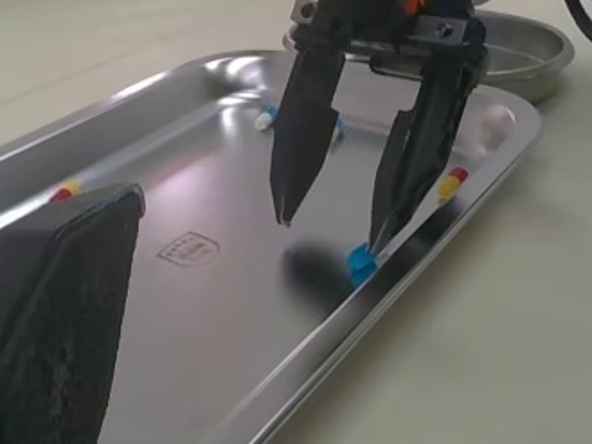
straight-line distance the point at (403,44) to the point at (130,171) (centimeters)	15.6
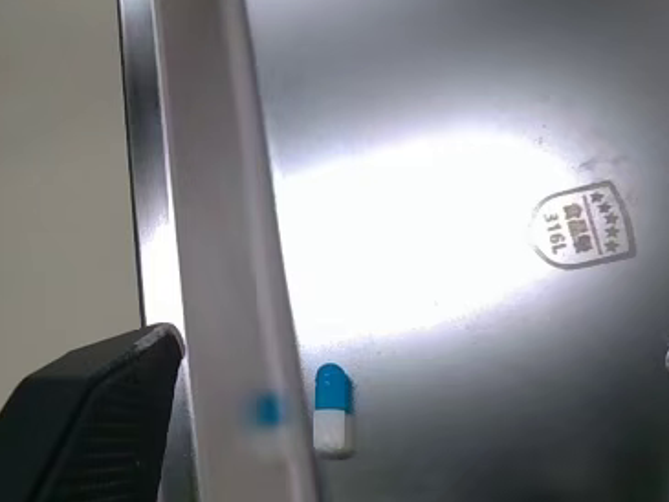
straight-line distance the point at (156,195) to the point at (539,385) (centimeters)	9.5
